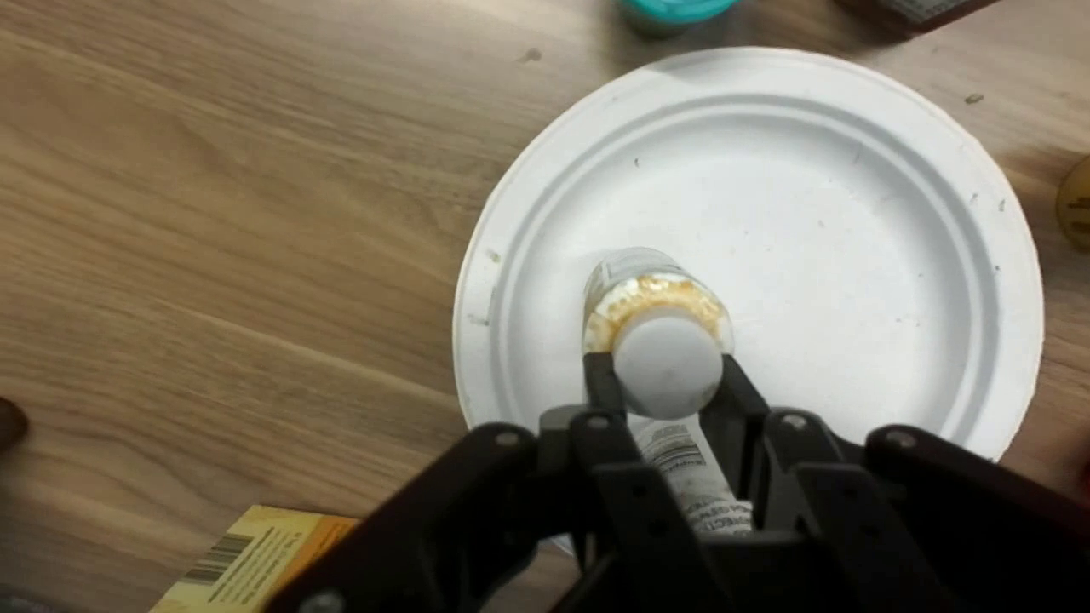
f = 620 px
Seen from the camera, does the white cap located at (668, 354) have to move closer or farther to get over to the plate located at (759, 160)?
Farther.
If the robot picked up the plate located at (759, 160), which way would it have to carry it in the image to reach the white cap located at (668, 354), down or up?
Down.
In which horizontal direction must the plate located at (759, 160) be translated to be centred in the frame?
Left.
Does the white cap located at (668, 354) measure narrower than 5 cm? (yes/no)
Yes.
